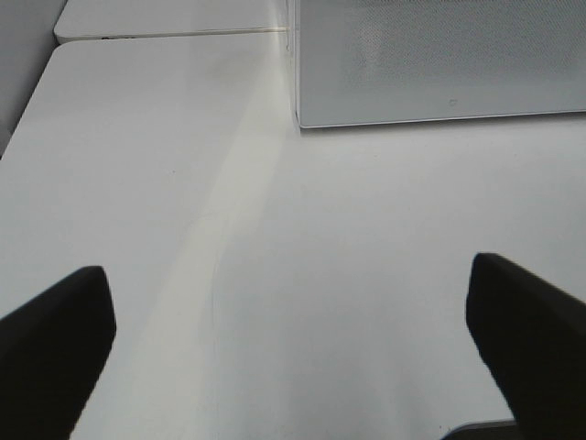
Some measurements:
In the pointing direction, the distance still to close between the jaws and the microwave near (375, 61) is 38.9 cm.
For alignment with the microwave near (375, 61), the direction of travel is right.
